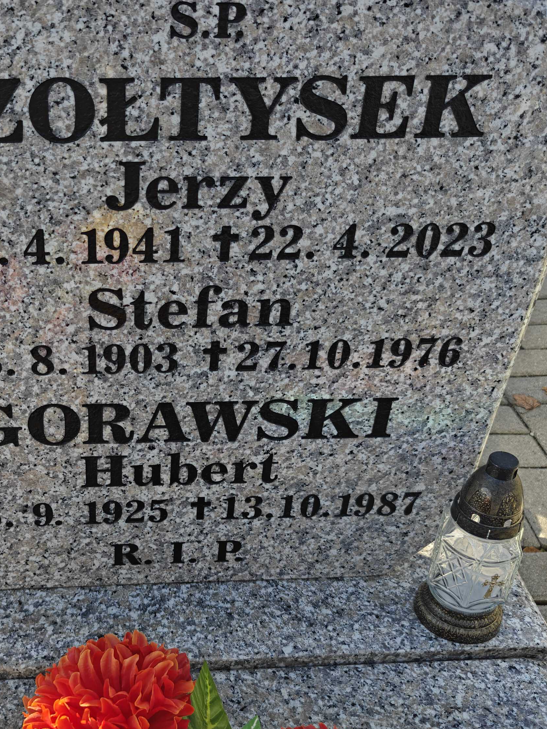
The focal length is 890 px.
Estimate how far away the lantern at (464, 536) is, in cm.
93.1
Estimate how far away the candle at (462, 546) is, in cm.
93.1
